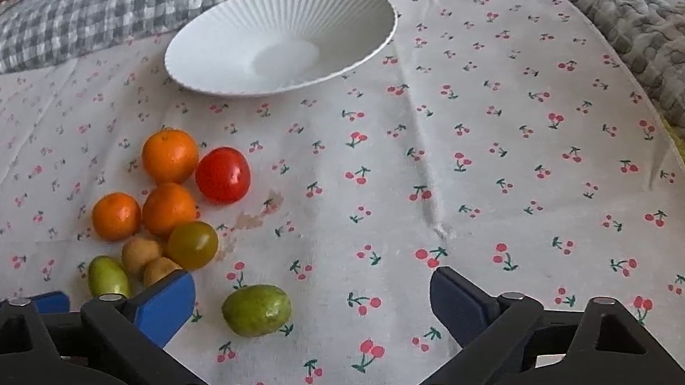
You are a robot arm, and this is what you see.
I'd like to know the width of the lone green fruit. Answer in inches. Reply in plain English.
1.4 inches wide.
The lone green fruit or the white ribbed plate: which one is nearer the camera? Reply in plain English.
The lone green fruit, I think.
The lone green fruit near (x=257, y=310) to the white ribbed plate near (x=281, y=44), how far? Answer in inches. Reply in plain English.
Roughly 11.5 inches.
